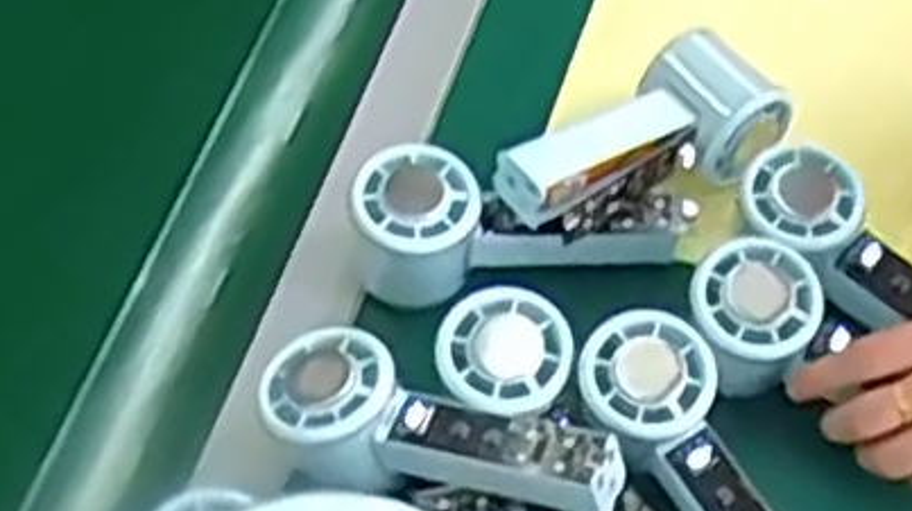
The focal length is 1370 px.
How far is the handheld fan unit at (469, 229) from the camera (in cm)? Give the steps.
Edge pixels: (350, 193), (674, 258)
Real size ≈ 15.5 cm
Size in the image = √((674 − 350)² + (258 − 193)²) = 330 px
Distance from the camera = focal length × real size ÷ size in the image = 1370 × 15.5 ÷ 330 = 64.3 cm
